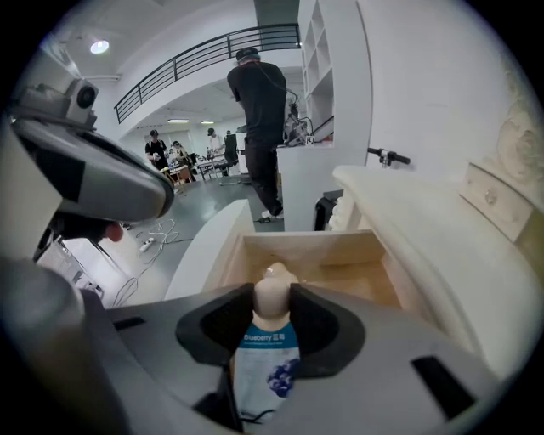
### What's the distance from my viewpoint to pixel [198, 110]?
Its depth is about 128.0 inches.

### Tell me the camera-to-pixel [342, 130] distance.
Its depth is about 24.9 inches.

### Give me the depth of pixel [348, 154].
28.1 inches or so.

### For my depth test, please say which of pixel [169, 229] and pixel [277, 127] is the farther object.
It's pixel [169, 229].

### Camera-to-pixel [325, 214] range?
It's 22.6 inches away.

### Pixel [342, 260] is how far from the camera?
Roughly 8.2 inches.

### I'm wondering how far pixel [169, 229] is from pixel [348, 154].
It's about 85.2 inches.

